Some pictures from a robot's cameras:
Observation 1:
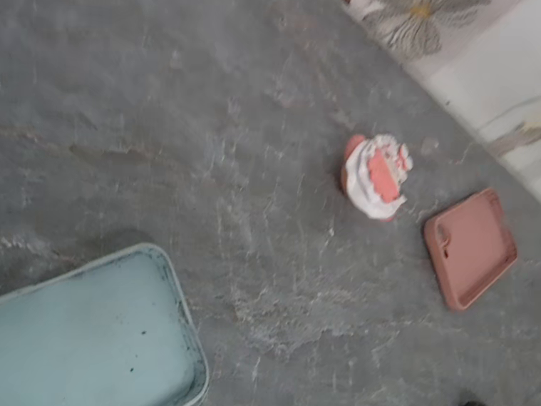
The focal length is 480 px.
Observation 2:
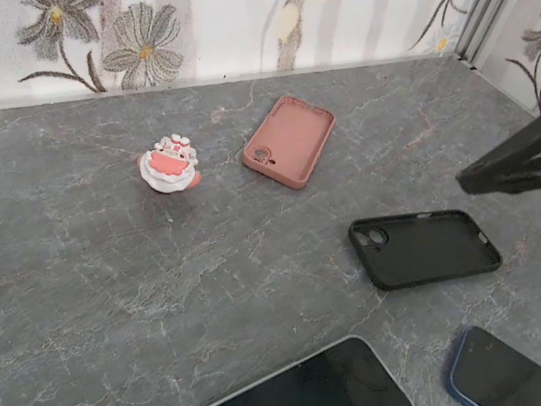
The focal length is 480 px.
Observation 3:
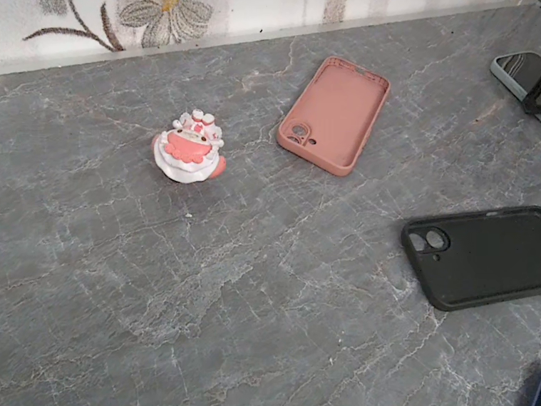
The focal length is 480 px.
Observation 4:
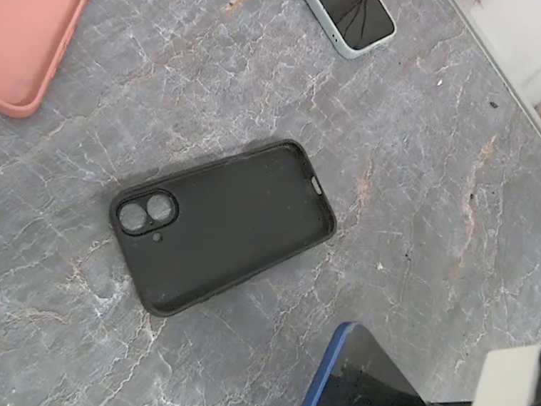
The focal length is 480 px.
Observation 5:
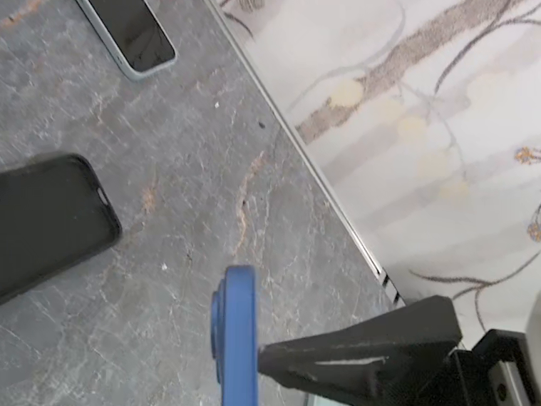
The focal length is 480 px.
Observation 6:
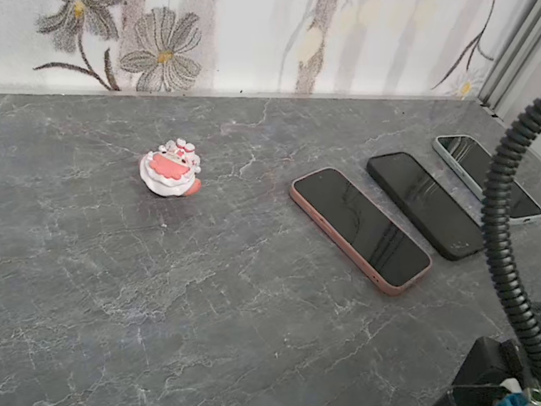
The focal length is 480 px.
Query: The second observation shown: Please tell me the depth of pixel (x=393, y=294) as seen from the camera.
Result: It's roughly 43.4 centimetres from the lens.
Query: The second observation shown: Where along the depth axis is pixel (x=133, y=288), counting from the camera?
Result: It's roughly 37.5 centimetres from the lens.
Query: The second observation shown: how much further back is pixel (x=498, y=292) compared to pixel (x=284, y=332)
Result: Pixel (x=498, y=292) is farther by 8.4 centimetres.
